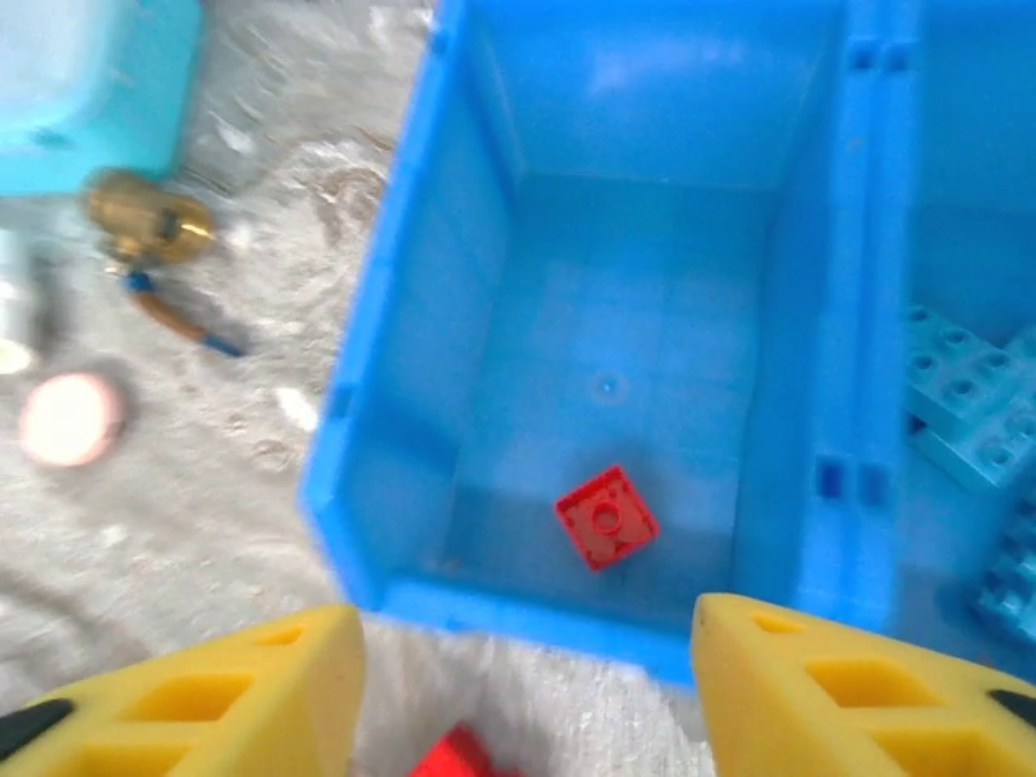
[request] Which of the small red plastic brick @ (606, 517) or the light blue lego @ (962, 379) leaves more empty space between itself and the top of the image?
A. the light blue lego
B. the small red plastic brick
[reply] B
[request] If you packed items into a bag while scanning the picture left to right, would the pink disc go in after the light blue lego @ (962, 379)?
A. yes
B. no
[reply] B
[request] Would pulling the pink disc to the left bring it closer to the centre of the photo?
A. yes
B. no
[reply] B
[request] If pixels are streamed from the bottom row upward, does the small red plastic brick @ (606, 517) arrive after the light blue lego @ (962, 379)?
A. no
B. yes
[reply] A
[request] Starting at the light blue lego @ (962, 379) in the picture, which direction, left or right, leads horizontally to the small red plastic brick @ (606, 517)?
A. left
B. right
[reply] A
